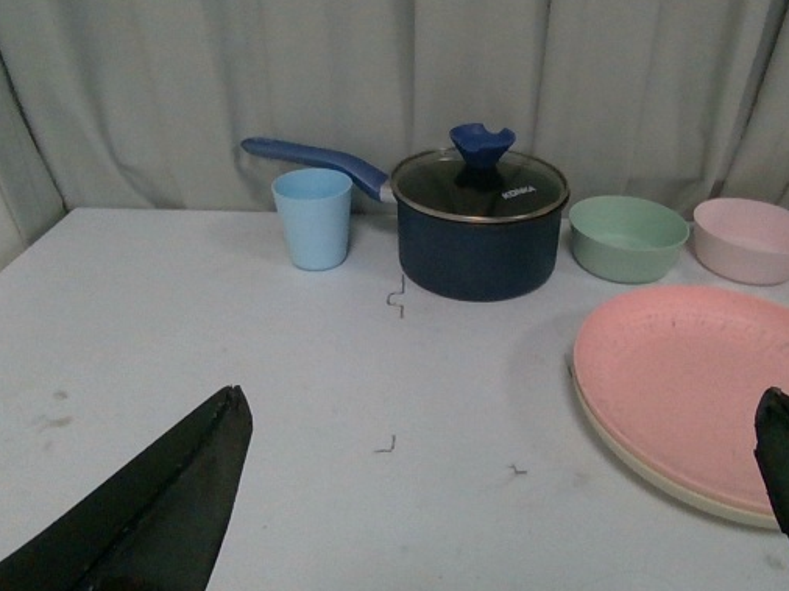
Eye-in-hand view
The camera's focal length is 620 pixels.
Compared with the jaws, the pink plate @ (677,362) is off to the right.
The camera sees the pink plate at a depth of 49.0 centimetres.
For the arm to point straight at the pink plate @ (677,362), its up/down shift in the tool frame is 24.5 centimetres down.
